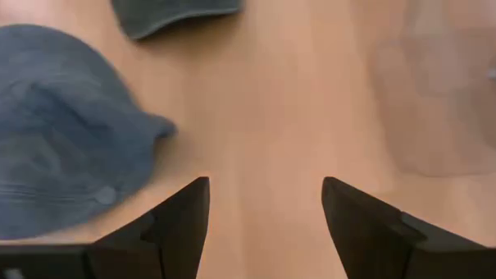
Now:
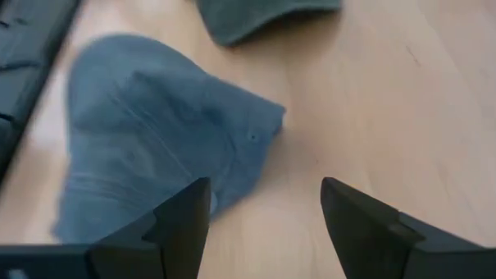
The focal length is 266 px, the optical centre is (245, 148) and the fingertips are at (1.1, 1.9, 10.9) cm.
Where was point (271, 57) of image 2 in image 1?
[174, 54]
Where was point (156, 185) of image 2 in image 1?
[65, 184]
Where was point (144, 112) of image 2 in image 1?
[48, 118]
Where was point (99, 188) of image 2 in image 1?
[10, 192]
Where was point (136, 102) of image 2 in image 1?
[37, 109]
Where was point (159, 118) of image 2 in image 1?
[63, 124]
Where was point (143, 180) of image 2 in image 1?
[53, 180]
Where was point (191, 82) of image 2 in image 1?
[84, 97]
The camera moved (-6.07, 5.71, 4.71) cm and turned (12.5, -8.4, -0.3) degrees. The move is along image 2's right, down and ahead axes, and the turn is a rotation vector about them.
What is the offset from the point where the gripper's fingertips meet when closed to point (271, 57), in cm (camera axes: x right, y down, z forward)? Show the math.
Same point in image 1: (174, 54)
Lens distortion: small
With the camera's turn undone = (174, 54) rotated by (-12.5, 8.4, 0.3) degrees = (217, 117)
Disparity in y = 117 − 57 = 60 px
Pixels from centre = 117 − 148 = -31 px
Depth = (focal length × move down − pixels from centre × move ahead) ÷ disparity = (266 × 5.71 − (-31) × 4.71) ÷ 60 = (1518.86 − (-146.01)) ÷ 60 = 1664.87 ÷ 60 = 27.7 cm
Right of the camera = (x − centre x) × depth ÷ focal length = (271 − 245) × 27.7 ÷ 266 = 2.7 cm
Down from the camera = (y − centre y) × depth ÷ focal length = (57 − 148) × 27.7 ÷ 266 = -9.5 cm
Offset = (right, down, depth) − fingertips = (2.7, -9.5, 27.7) − (1.1, 1.9, 10.9) = (1.6, -11.4, 16.8) cm
Between the fingers? no
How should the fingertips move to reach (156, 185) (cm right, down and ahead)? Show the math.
Same point in image 1: (65, 184)
Lens distortion: small
With the camera's turn undone = (65, 184) rotated by (-12.5, 8.4, 0.3) degrees = (109, 239)
Disparity in y = 239 − 185 = 54 px
Pixels from centre = 239 − 148 = 91 px
Depth = (focal length × move down − pixels from centre × move ahead) ÷ disparity = (266 × 5.71 − 91 × 4.71) ÷ 54 = (1518.86 − 428.61) ÷ 54 = 1090.25 ÷ 54 = 20.2 cm
Right of the camera = (x − centre x) × depth ÷ focal length = (156 − 245) × 20.2 ÷ 266 = -6.8 cm
Down from the camera = (y − centre y) × depth ÷ focal length = (185 − 148) × 20.2 ÷ 266 = 2.8 cm
Offset = (right, down, depth) − fingertips = (-6.8, 2.8, 20.2) − (1.1, 1.9, 10.9) = (-7.9, 0.9, 9.3) cm
Between the fingers? no
